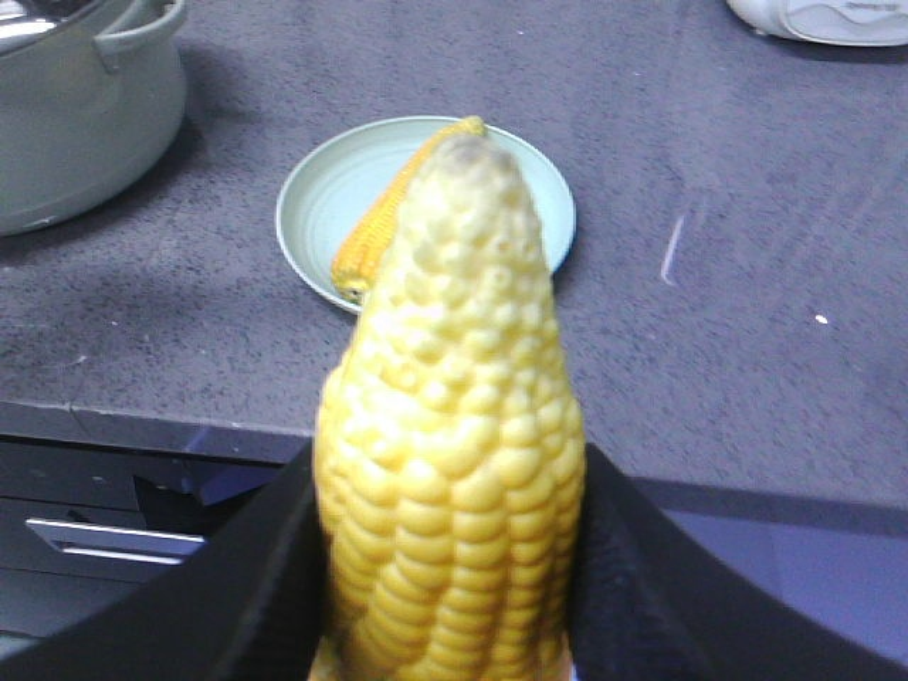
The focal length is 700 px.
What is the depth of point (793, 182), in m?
0.518
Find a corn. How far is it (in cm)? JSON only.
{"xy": [449, 467], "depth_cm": 8.6}
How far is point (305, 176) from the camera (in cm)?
49.0
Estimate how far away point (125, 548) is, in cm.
63.5
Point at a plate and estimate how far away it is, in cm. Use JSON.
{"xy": [335, 183], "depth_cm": 50.5}
